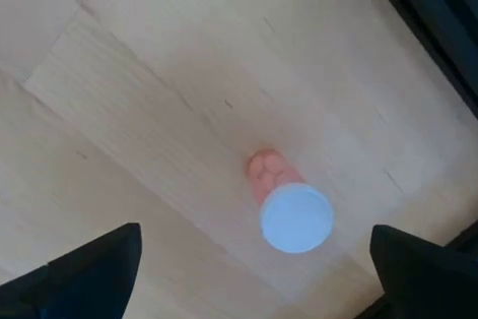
What's the actual width across the small pinkish medicine bottle, in centimetres? No need to be exact. Say it as you would aloud. two centimetres
Give the depth of the small pinkish medicine bottle relative to the camera. Answer in centimetres. No need to be exact. Say it as you would aloud. twelve centimetres
